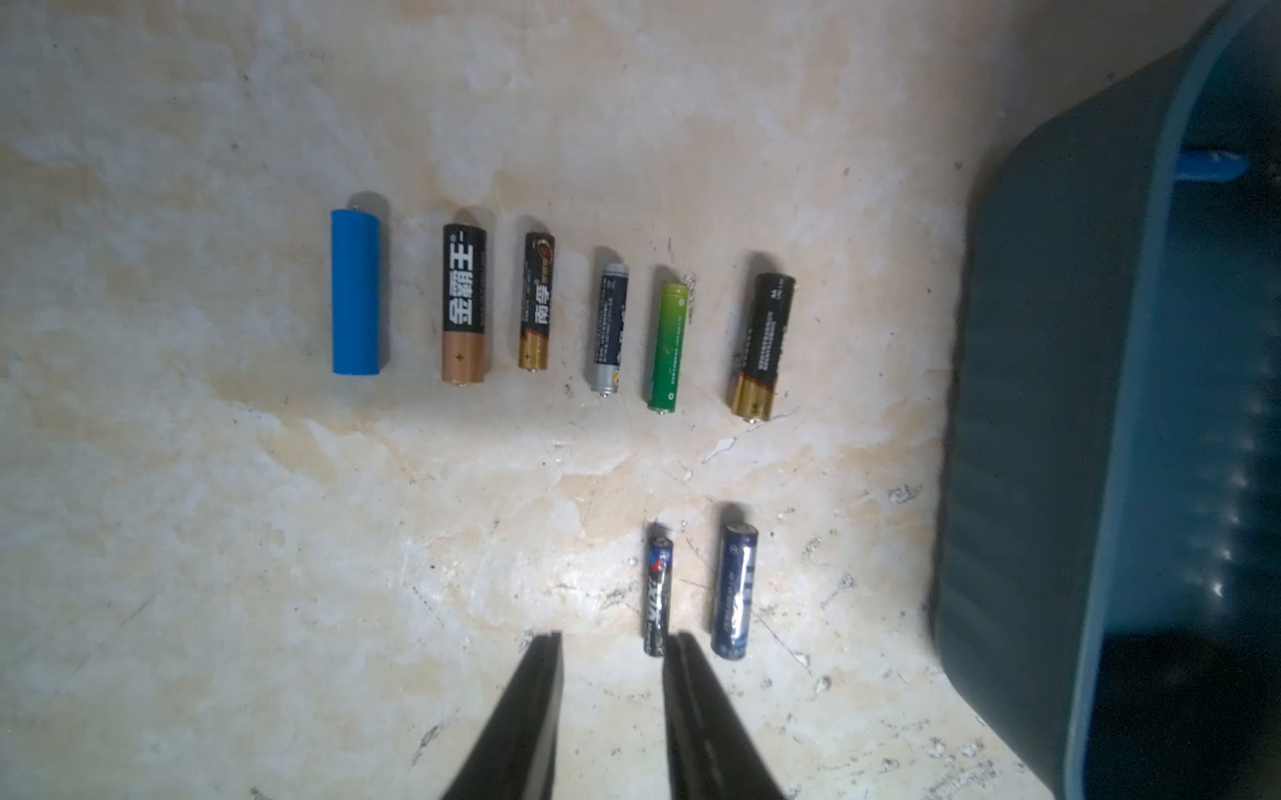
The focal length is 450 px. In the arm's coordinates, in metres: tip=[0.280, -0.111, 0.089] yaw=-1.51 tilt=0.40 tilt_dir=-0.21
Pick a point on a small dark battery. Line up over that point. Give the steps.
Small dark battery: at (660, 545)
Spot straight below the gripper: (603, 523)
Error right in the image: about 0.022 m
Error up in the image: about -0.006 m
Image right, in the arm's axes = (cos(yaw), sin(yaw)) = (cos(-1.51), sin(-1.51)) = (0.061, -0.998)
Image up, in the arm's axes = (-sin(yaw), cos(yaw)) = (0.998, 0.061)
Move = error right * image right + error up * image up = 0.022 * (0.061, -0.998) + (-0.006) * (0.998, 0.061) = (-0.005, -0.022) m
Goal = tip + move = (0.280, -0.111) + (-0.005, -0.022) = (0.275, -0.133) m
Length of the move = sqrt((-0.005)^2 + (-0.022)^2) = 0.023 m
Lined up before the move (within 0.02 m)? 0.023 >= 0.02, so no
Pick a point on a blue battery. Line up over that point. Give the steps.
Blue battery: at (353, 226)
Spot straight below the gripper: (603, 523)
Error right in the image: about -0.077 m
Error up in the image: about 0.099 m
Image right, in the arm's axes = (cos(yaw), sin(yaw)) = (cos(-1.51), sin(-1.51)) = (0.061, -0.998)
Image up, in the arm's axes = (-sin(yaw), cos(yaw)) = (0.998, 0.061)
Move = error right * image right + error up * image up = -0.077 * (0.061, -0.998) + 0.099 * (0.998, 0.061) = (0.094, 0.083) m
Goal = tip + move = (0.280, -0.111) + (0.094, 0.083) = (0.374, -0.028) m
Length of the move = sqrt(0.094^2 + 0.083^2) = 0.125 m
Lined up before the move (within 0.02 m)? 0.125 >= 0.02, so no
